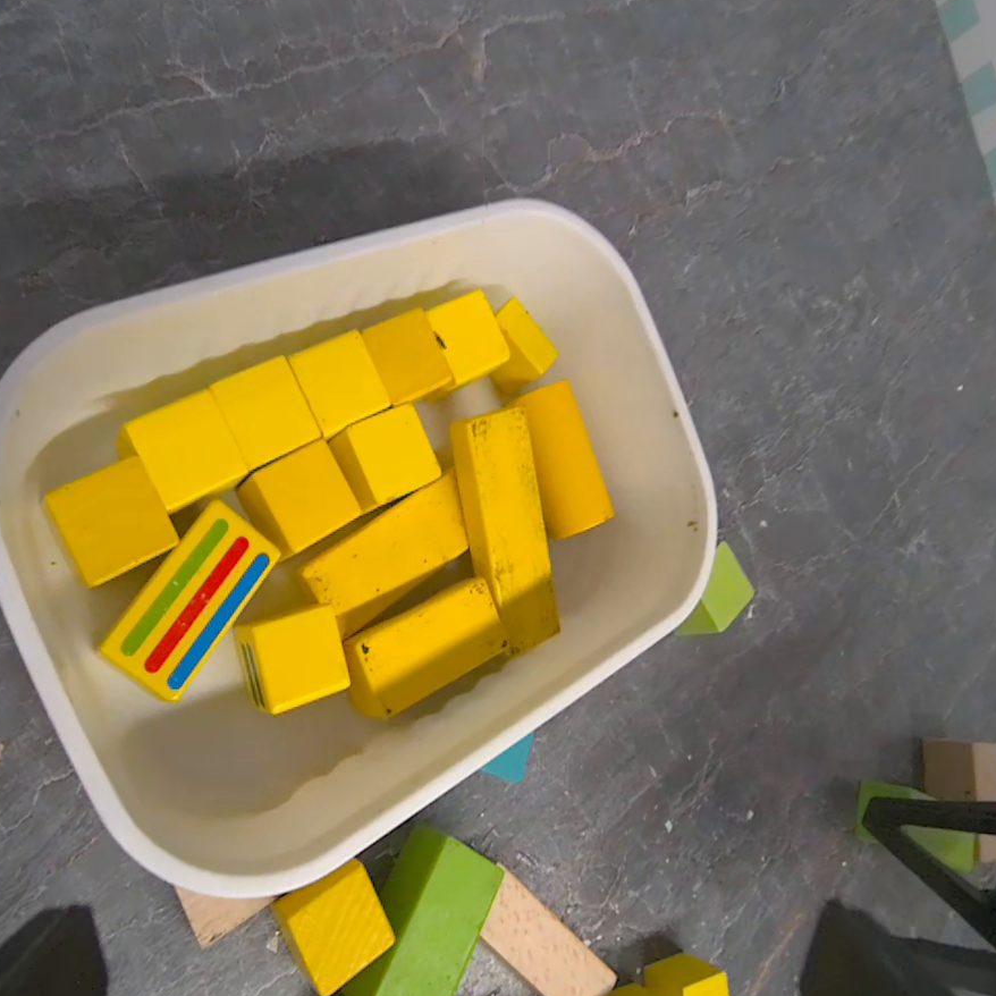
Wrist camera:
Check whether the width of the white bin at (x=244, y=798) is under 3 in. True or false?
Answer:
false
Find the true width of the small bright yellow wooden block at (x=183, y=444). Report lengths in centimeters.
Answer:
2.9 cm
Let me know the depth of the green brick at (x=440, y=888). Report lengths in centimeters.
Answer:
26.9 cm
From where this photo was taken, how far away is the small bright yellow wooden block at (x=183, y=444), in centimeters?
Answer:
24.8 cm
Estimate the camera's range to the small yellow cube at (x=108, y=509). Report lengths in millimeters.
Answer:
234 mm
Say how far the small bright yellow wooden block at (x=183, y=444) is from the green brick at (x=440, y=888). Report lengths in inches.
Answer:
6.7 in
